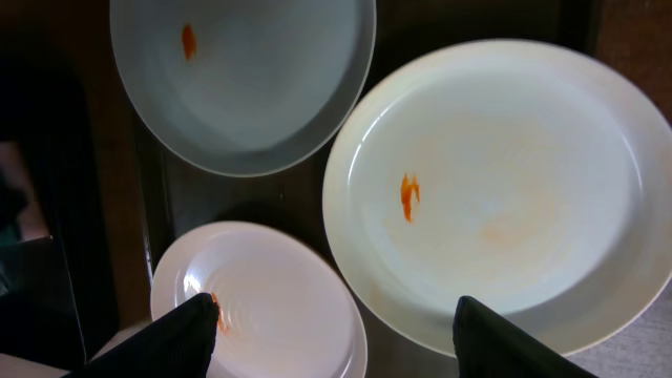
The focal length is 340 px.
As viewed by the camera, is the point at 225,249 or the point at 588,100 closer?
the point at 588,100

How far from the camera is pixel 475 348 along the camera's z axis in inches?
3.19

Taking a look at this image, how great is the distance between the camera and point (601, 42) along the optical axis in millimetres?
188

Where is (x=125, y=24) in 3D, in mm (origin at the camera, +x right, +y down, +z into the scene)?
(-150, -118, 244)

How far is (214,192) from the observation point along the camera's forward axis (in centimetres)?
27.4

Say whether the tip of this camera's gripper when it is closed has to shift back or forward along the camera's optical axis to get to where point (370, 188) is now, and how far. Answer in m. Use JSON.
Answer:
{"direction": "forward", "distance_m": 0.135}

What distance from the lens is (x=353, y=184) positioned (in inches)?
9.04

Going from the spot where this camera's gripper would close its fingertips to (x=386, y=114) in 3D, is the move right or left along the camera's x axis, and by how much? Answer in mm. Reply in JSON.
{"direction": "right", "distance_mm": 33}

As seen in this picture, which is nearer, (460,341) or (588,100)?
(460,341)

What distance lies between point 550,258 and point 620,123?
87 millimetres

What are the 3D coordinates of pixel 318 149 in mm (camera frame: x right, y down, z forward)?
(-9, -25, 226)

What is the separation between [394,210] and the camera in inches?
9.04

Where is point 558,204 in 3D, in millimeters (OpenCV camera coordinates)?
(133, 10, 199)

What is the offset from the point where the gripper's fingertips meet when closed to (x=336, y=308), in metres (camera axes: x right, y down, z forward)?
(0.003, 0.056, 0.162)

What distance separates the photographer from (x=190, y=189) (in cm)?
27.9

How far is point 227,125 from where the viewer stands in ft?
0.847

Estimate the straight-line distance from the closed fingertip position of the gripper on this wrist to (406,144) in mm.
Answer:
144

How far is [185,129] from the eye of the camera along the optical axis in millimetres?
257

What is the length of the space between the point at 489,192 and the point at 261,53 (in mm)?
180

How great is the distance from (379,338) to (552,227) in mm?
146

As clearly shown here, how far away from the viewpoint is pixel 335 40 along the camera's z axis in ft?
0.738

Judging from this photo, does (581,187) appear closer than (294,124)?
Yes

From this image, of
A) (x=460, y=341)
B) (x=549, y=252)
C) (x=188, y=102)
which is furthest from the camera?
(x=188, y=102)

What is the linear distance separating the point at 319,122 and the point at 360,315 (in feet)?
0.454

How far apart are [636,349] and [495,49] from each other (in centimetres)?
20.9

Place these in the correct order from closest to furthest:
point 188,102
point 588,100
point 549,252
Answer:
1. point 588,100
2. point 549,252
3. point 188,102
